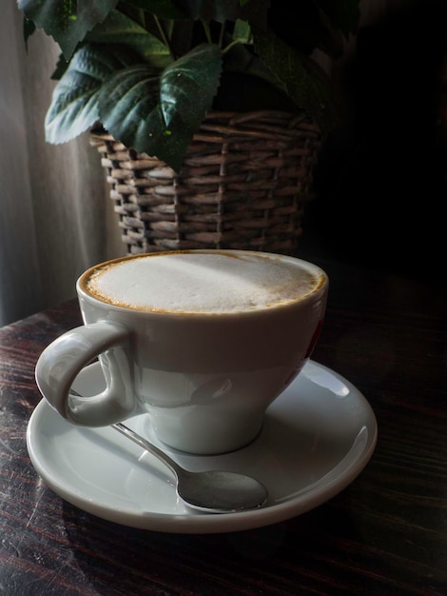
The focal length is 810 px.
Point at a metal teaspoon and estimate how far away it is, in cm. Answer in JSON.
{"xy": [205, 481], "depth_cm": 32.7}
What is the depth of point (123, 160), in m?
0.591
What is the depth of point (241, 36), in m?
0.553
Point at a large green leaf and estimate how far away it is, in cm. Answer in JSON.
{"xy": [162, 104], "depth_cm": 51.8}
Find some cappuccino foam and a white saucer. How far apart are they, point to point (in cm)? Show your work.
Cappuccino foam: at (202, 281), depth ≈ 36.3 cm
White saucer: at (278, 458), depth ≈ 35.3 cm
Difference in the image plane ≈ 8.4 cm
Depth difference = 36.3 - 35.3 = 1.0 cm
Total distance = √(difference in the image plane² + depth difference²) = √(8.4² + 1.0²) = 8.5 cm
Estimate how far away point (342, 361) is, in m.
0.477
